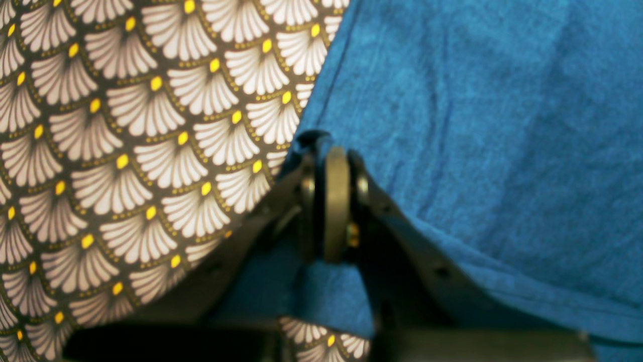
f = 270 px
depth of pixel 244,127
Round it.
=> It's about 14 centimeters away.
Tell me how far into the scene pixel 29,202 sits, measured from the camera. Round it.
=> About 12 centimeters from the camera.
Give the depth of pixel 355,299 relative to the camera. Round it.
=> I'd say 16 centimeters.
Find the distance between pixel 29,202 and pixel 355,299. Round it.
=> Somewhere around 17 centimeters.
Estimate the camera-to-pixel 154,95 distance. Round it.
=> Close to 13 centimeters.
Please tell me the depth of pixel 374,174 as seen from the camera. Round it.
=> I'd estimate 16 centimeters.
